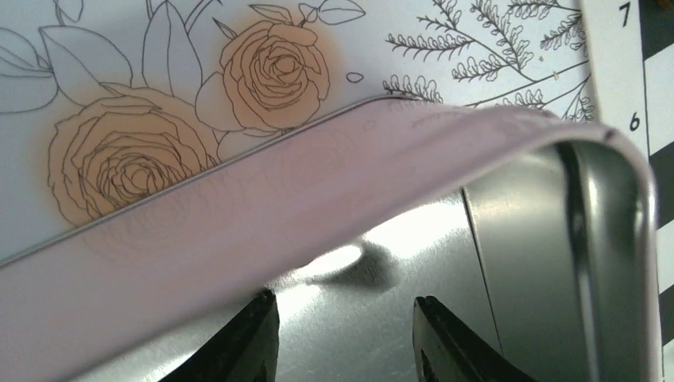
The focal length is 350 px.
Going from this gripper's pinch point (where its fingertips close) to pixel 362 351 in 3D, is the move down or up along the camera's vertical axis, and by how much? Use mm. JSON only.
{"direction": "down", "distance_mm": 22}

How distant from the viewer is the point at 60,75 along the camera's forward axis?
0.239 ft

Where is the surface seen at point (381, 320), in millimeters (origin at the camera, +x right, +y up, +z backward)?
(15, -45, -118)

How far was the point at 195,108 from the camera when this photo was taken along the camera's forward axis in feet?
0.270

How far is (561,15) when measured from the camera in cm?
10.3

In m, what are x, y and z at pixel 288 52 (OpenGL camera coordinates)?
(-0.012, 0.034, -0.084)

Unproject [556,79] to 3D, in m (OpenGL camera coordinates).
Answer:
(0.070, 0.035, -0.109)

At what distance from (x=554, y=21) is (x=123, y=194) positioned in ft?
0.426

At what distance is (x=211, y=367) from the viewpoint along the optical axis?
0.190 feet

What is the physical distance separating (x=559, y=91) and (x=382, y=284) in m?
0.085

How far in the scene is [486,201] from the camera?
0.113 m

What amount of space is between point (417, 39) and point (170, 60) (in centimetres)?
6.2

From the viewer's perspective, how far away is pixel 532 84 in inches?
4.21

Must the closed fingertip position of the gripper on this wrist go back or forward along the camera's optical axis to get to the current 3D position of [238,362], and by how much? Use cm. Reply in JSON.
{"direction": "back", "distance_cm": 3.2}

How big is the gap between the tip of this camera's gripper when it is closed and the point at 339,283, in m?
0.015

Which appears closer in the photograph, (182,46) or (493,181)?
(182,46)

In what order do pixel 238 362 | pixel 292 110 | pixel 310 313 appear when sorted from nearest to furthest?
pixel 238 362, pixel 292 110, pixel 310 313

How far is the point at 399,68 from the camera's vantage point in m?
0.093

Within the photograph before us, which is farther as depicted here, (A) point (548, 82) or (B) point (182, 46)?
(A) point (548, 82)

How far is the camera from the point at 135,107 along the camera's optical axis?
0.079 meters

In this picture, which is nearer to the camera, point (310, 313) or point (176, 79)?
point (176, 79)

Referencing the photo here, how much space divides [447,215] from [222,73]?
0.258 feet

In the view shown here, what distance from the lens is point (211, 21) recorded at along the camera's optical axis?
7.8 cm

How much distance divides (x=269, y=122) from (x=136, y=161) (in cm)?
3.3

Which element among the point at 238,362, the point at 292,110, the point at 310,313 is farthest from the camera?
the point at 310,313

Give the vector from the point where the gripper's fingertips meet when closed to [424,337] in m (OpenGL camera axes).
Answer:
(0.019, 0.000, 0.014)

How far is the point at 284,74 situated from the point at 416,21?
0.038m
